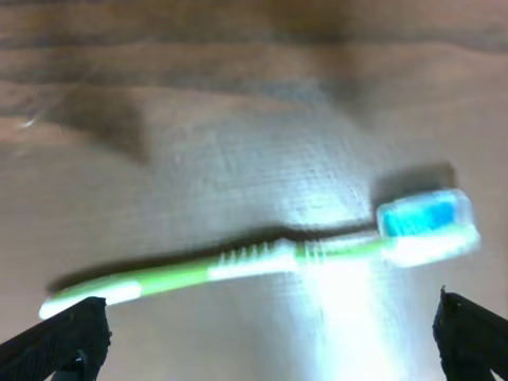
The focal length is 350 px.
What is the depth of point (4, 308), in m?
0.164
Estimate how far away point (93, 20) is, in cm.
11.2
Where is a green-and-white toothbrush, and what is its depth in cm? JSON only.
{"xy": [425, 221], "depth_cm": 14.4}
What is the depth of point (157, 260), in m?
0.155
